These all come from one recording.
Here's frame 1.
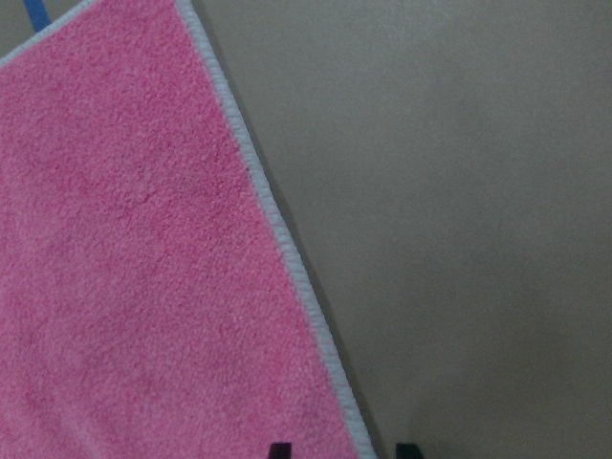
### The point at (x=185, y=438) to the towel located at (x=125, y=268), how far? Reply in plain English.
Somewhere around 75 millimeters.

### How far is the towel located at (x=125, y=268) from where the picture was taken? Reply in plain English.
About 193 millimeters from the camera.

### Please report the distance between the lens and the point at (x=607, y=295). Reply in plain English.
That's 146 millimeters.

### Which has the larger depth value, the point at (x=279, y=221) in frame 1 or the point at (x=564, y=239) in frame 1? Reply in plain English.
That would be the point at (x=279, y=221) in frame 1.

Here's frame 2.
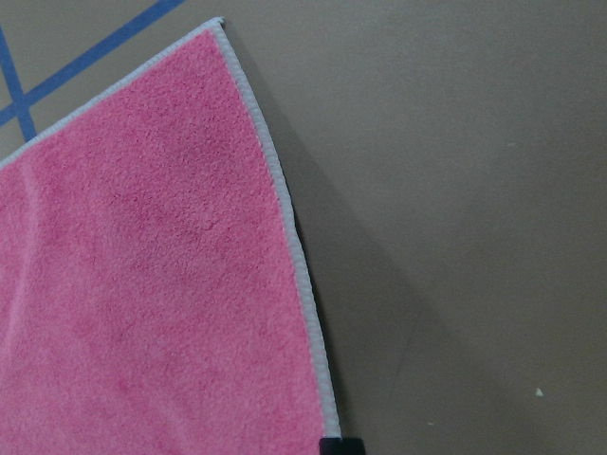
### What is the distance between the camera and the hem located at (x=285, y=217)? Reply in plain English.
The depth is 224 millimeters.

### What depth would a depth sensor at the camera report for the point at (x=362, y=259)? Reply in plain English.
Maybe 217 millimeters.

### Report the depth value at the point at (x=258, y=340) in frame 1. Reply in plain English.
It's 174 millimeters away.

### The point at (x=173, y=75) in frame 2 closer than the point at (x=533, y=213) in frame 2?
No

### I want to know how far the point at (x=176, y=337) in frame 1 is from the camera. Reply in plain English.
Its depth is about 183 millimeters.

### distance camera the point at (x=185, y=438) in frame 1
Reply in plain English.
The depth is 177 millimeters.

